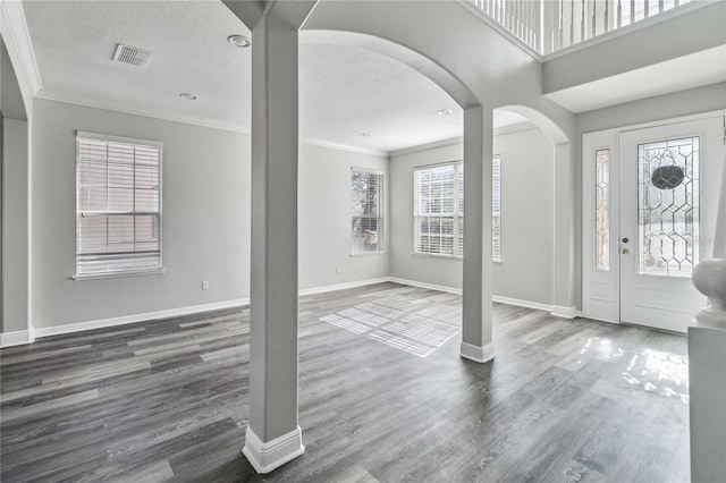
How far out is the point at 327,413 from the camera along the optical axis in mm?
2402

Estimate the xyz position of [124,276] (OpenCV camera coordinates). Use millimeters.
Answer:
(-3010, 436, 4438)

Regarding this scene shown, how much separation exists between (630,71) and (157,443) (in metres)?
4.96

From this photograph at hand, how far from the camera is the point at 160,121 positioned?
467cm

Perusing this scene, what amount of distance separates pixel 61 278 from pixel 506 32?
18.3ft

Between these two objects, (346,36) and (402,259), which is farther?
(402,259)

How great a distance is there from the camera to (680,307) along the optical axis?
12.9 ft

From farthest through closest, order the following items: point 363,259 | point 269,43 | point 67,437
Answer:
point 363,259, point 67,437, point 269,43

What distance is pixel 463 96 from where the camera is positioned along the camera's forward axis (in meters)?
3.17

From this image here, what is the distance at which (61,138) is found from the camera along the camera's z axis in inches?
159

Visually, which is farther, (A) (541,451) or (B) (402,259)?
(B) (402,259)

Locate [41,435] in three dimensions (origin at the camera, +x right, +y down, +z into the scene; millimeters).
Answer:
(-1977, 1196, 2164)

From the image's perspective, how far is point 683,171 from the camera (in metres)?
3.87

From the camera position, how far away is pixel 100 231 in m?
4.32

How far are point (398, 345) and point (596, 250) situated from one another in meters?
2.95

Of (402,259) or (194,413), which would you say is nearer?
(194,413)

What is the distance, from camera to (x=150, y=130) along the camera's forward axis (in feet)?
15.1

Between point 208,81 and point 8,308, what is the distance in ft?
10.4

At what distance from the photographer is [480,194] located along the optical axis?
10.5 feet

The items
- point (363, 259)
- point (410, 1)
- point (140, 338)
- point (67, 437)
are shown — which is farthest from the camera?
point (363, 259)

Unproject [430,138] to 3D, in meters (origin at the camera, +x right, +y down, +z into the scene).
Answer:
(1.21, -1.84, 6.30)

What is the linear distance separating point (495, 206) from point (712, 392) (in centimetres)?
517

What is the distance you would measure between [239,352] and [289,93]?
2.62 metres
